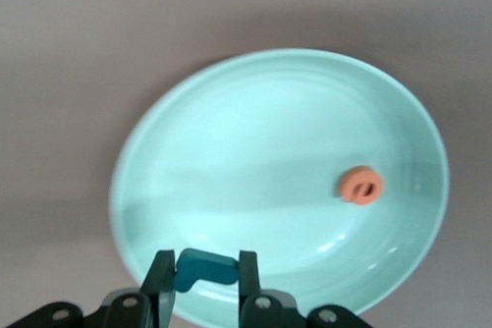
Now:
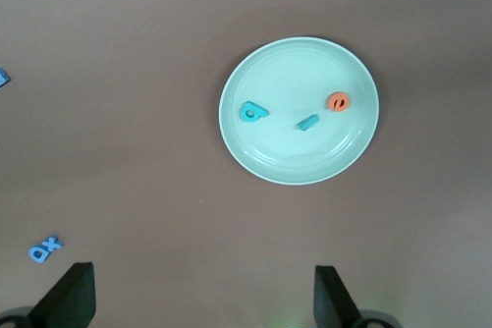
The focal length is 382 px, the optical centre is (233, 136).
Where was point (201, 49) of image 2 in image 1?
[84, 57]
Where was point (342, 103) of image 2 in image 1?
[369, 190]
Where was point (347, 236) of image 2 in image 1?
out of view
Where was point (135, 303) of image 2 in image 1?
out of view
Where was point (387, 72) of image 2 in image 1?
[457, 134]
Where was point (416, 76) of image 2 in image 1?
out of view
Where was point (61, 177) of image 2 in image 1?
out of view
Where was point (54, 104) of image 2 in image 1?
out of view
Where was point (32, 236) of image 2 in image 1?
out of view
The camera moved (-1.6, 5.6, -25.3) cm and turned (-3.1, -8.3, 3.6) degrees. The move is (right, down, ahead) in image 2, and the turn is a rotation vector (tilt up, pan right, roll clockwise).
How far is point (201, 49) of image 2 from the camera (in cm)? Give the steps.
Match in image 1: (84, 57)
Lens distortion: small
Without the rotation = (84, 57) rotated by (3.1, 8.3, -3.6) degrees = (138, 47)
Parallax in x = 138 - 201 = -63 px
Pixels from centre = 138 - 233 = -95 px
Depth = (focal length * move right - pixels from centre * move ahead) / parallax = (382 * (-1.6) - (-95) * (-25.3)) / (-63) = (-611.2 - 2403.5) / (-63) = -3014.7 / (-63) = 47.9 cm
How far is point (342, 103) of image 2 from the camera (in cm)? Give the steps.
Match in image 1: (369, 190)
Lens distortion: small
Without the rotation = (369, 190) rotated by (3.1, 8.3, -3.6) degrees = (437, 161)
Parallax in x = 437 - 342 = 95 px
Pixels from centre = 437 - 233 = 204 px
Depth = (focal length * move right - pixels from centre * move ahead) / parallax = (382 * (-1.6) - 204 * (-25.3)) / 95 = (-611.2 - (-5161.2)) / 95 = 4550 / 95 = 47.9 cm
